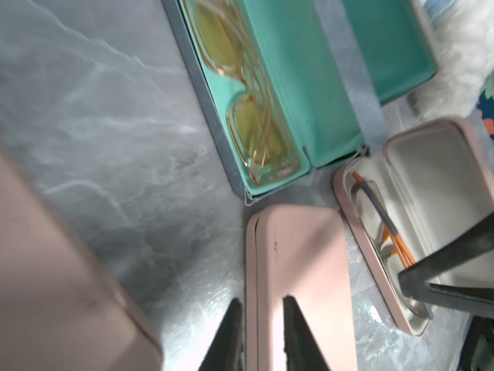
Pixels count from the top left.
how far should the hand go to the side and up or down to be in front of the teal case located at (x=286, y=82)
In inches, please. Number only. Use signs: + is right and up.
(+0.5, +2.8)
In this picture, the open pink case located at (x=443, y=194) is left of the gripper or right?
right
Would the open pink case located at (x=443, y=194) remain out ahead of the end effector after it moves 2.5 inches forward?
Yes.
